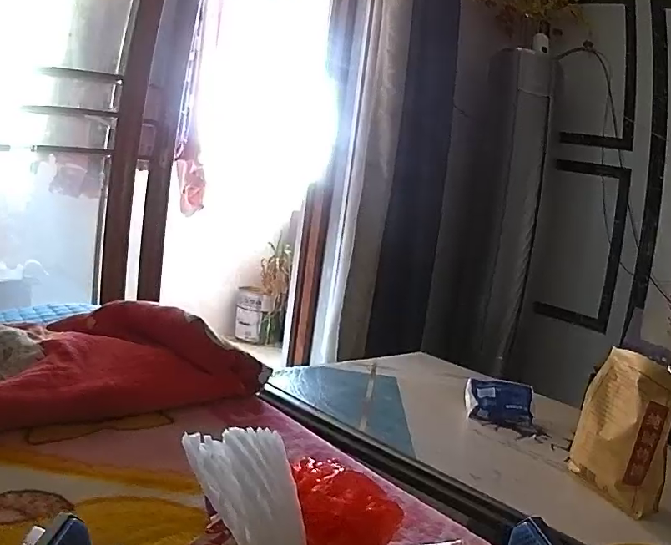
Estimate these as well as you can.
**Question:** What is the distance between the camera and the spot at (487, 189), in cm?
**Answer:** 231.0 cm

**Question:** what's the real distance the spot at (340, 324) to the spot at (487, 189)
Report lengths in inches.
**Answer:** 37.9 in

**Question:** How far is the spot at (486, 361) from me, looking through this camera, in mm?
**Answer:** 2317 mm

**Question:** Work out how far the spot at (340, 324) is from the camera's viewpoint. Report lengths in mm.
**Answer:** 1998 mm

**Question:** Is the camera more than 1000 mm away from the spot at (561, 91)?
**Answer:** yes

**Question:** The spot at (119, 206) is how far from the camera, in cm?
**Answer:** 155.5 cm

